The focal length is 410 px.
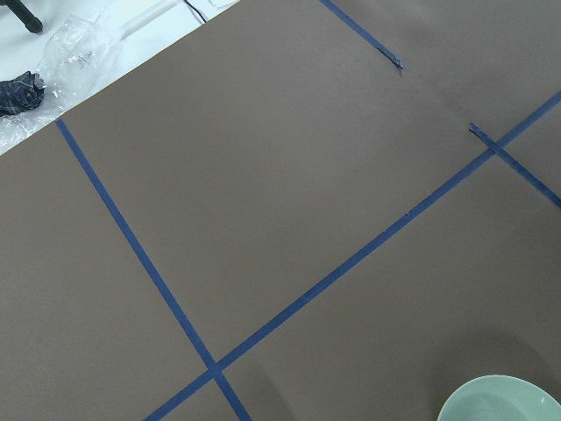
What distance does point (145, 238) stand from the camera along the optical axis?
0.48 metres

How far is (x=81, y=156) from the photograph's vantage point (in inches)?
20.66

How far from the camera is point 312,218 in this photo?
1.525 ft

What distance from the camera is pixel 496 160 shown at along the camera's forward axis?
0.47 meters

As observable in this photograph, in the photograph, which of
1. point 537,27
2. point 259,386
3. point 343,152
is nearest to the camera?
point 259,386

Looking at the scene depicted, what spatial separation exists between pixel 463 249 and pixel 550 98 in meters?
0.23

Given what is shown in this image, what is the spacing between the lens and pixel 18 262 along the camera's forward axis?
1.577ft

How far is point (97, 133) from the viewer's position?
0.54 metres

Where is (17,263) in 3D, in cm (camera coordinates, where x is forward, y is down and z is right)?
(48.0, 6.1, -31.1)

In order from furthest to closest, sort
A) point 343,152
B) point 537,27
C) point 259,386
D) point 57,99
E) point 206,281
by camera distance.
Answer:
point 57,99
point 537,27
point 343,152
point 206,281
point 259,386

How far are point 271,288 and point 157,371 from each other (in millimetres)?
145

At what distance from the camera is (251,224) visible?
470 millimetres

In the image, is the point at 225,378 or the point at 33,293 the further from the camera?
the point at 33,293

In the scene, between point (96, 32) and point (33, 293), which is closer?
point (33, 293)

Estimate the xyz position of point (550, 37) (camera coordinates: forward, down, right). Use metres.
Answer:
(0.516, -0.224, 0.346)

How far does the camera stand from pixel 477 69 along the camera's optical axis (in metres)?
0.51

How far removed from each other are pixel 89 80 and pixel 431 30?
53.2cm

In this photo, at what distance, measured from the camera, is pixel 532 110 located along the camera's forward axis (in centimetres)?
48.5

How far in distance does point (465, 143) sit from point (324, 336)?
0.28 meters

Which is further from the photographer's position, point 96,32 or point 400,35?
point 96,32

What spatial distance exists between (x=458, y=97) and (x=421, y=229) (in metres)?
0.18

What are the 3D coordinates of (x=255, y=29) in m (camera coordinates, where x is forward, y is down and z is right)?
(0.568, -0.255, -0.035)

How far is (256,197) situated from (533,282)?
0.31m
